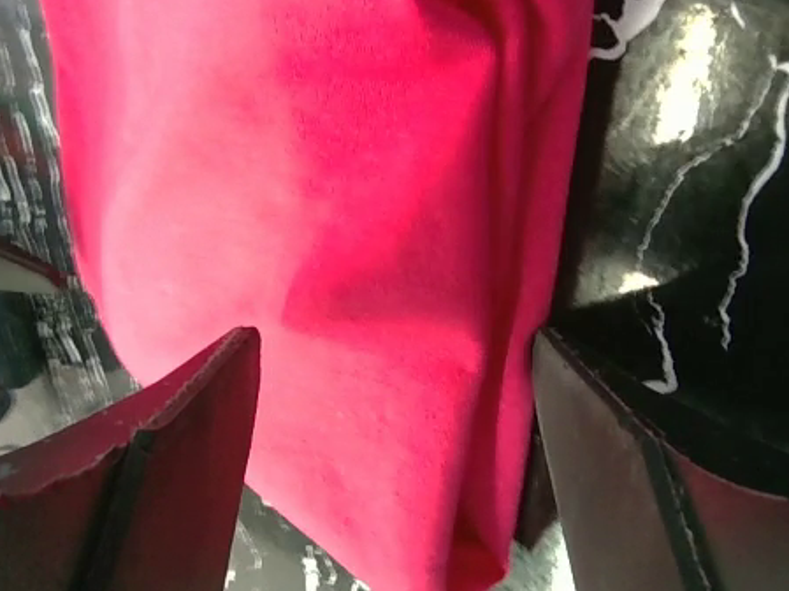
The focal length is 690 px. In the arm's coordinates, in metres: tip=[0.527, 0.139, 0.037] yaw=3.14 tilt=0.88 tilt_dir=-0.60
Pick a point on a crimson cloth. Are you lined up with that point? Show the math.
Crimson cloth: at (320, 23)
Going straight down, the gripper lands at: (395, 340)
Gap right in the image: about -0.004 m
Gap up in the image: about 0.067 m
Image right, in the arm's axes = (cos(yaw), sin(yaw)) = (cos(3.14), sin(3.14)) = (-1.000, 0.002)
Image up, in the arm's axes = (-sin(yaw), cos(yaw)) = (-0.002, -1.000)
Move = gap right * image right + gap up * image up = -0.004 * (-1.000, 0.002) + 0.067 * (-0.002, -1.000) = (0.004, -0.067) m
Goal = tip + move = (0.527, 0.139) + (0.004, -0.067) = (0.531, 0.072) m
Length of the move = sqrt(0.004^2 + (-0.067)^2) = 0.067 m
Lined up (within 0.02 m)? 0.067 >= 0.02, so no
